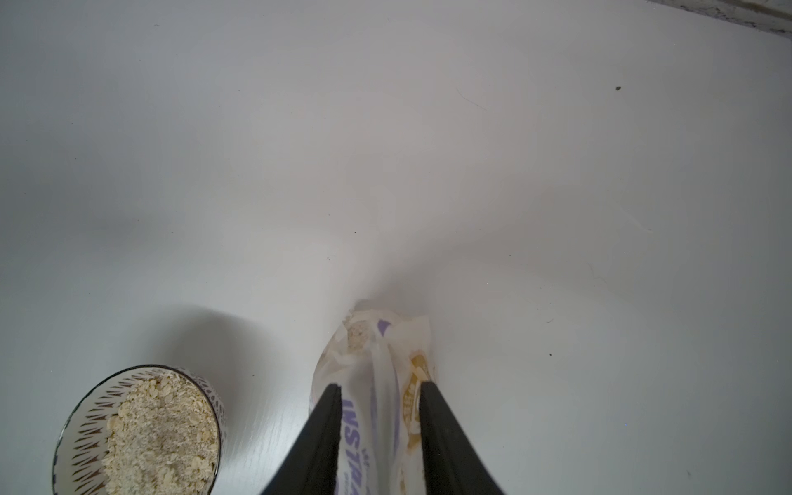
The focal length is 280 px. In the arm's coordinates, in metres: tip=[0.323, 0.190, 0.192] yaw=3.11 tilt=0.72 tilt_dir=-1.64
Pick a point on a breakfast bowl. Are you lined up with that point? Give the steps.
Breakfast bowl: pixel (97, 463)
Where the gripper would land, going straight down: (379, 348)
Offset right in the image ≈ -0.217 m
Offset up in the image ≈ -0.076 m
Image right, in the arm's axes = (cos(yaw), sin(yaw)) = (cos(3.11), sin(3.11)) = (-1.000, 0.032)
Image up, in the arm's axes = (-sin(yaw), cos(yaw)) = (-0.032, -1.000)
Move = offset right × image right + offset up × image up = -0.217 × (-1.000, 0.032) + (-0.076) × (-0.032, -1.000) = (0.219, 0.069) m
Target = tip + move = (0.323, 0.190) + (0.219, 0.069) = (0.542, 0.259) m
Length of the move = √(0.219² + 0.069²) = 0.230 m
Lined up (within 0.02 m)? 0.230 ≥ 0.02, so no
